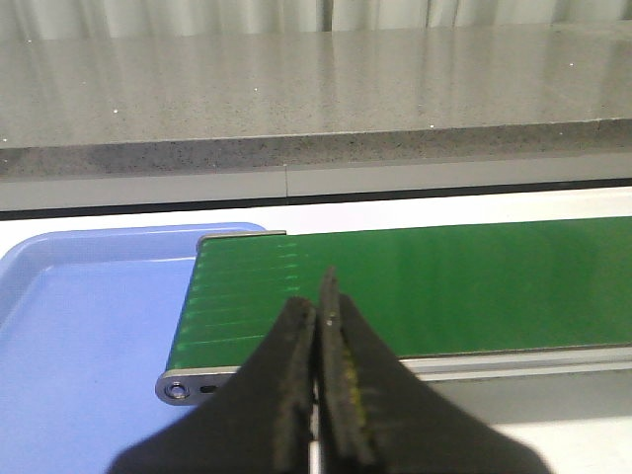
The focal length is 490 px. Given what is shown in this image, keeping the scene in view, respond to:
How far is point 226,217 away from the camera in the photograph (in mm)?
582

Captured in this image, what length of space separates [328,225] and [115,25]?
721 millimetres

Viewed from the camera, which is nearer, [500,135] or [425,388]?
[425,388]

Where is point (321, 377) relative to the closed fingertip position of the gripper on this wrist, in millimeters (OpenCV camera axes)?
(1, -1, -20)

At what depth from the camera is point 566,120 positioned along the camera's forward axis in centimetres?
59.1

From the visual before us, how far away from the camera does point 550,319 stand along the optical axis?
336 mm

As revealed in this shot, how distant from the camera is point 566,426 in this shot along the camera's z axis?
13.69 inches

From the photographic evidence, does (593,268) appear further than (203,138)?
No

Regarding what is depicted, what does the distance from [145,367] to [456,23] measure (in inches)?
37.04

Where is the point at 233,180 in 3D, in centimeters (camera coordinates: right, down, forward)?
(-10.0, -4.5, 58.6)

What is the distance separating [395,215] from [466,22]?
0.647m

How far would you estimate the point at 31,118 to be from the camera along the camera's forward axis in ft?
2.014

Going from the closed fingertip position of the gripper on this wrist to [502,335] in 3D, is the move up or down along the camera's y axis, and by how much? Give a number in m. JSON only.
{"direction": "down", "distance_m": 0.045}

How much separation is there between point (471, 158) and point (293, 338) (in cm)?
54.4

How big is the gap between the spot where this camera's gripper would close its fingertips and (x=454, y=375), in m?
0.234

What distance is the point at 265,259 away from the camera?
1.308ft

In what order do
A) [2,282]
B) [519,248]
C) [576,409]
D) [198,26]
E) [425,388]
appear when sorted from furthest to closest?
[198,26] → [2,282] → [519,248] → [576,409] → [425,388]

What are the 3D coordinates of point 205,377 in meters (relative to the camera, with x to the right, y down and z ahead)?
(-0.068, 0.099, 0.302)

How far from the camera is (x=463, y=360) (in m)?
0.313

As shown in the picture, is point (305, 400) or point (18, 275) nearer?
point (305, 400)

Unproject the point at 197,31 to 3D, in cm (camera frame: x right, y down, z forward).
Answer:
(-24.7, -38.5, 101.4)

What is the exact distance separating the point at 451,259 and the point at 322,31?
0.777m

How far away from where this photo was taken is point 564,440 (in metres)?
0.338

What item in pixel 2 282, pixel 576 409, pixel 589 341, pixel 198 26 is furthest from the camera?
pixel 198 26

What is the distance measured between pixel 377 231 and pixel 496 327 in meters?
0.135

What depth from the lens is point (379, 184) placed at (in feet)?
1.989

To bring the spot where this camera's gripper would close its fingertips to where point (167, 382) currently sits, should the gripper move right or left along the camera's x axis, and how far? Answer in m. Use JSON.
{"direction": "left", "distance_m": 0.091}
